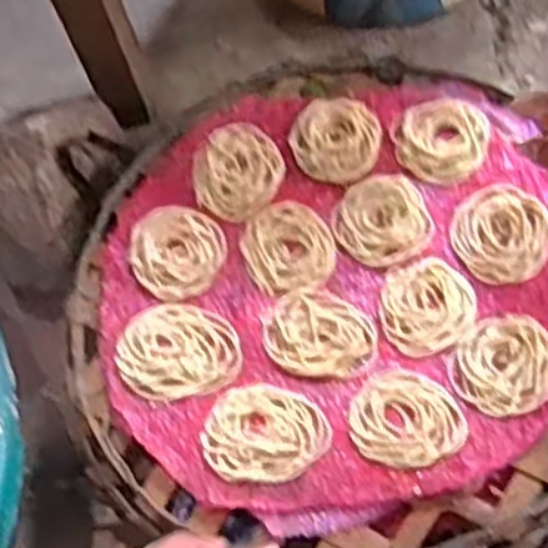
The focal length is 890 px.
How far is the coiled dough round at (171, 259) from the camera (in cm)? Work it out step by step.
Endpoints: (129, 251), (227, 251)
Actual span ≈ 7.1 cm
Span in the image = 227 - 129 = 98 px
Distance from the camera = focal length * actual span / span in the image = 890 * 7.1 / 98 = 64.5 cm
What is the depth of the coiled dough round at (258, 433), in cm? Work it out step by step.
Endpoints: (200, 434), (331, 434)
Actual span ≈ 8.5 cm
Span in the image = 331 - 200 = 131 px
Distance from the camera = focal length * actual span / span in the image = 890 * 8.5 / 131 = 57.7 cm
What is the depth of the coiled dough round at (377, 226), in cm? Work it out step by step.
Endpoints: (332, 223), (433, 223)
Actual span ≈ 7.4 cm
Span in the image = 433 - 332 = 101 px
Distance from the camera = focal length * actual span / span in the image = 890 * 7.4 / 101 = 65.2 cm
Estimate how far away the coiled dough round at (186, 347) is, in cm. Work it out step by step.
Endpoints: (114, 355), (242, 355)
Actual span ≈ 8.8 cm
Span in the image = 242 - 114 = 128 px
Distance from the camera = focal length * actual span / span in the image = 890 * 8.8 / 128 = 61.2 cm
